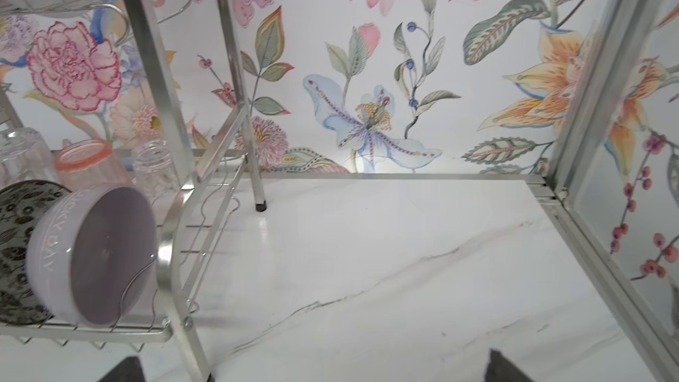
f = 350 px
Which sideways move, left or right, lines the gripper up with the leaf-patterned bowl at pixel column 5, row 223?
Left.
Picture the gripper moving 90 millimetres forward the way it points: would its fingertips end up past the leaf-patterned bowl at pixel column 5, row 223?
No.
